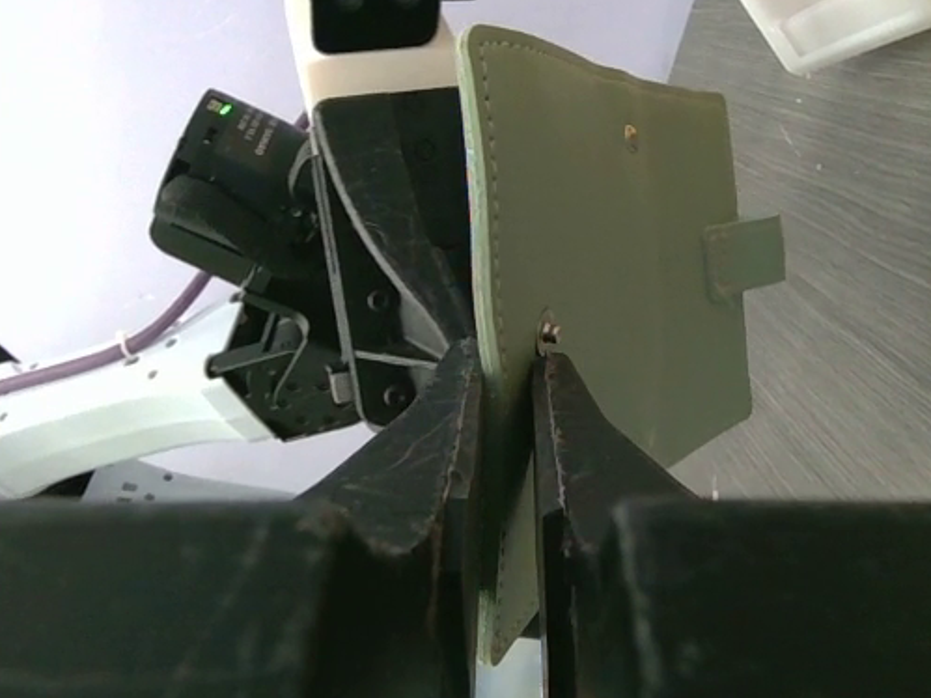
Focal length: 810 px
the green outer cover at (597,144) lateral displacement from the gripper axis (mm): 17 to the right
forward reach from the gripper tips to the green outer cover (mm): 43
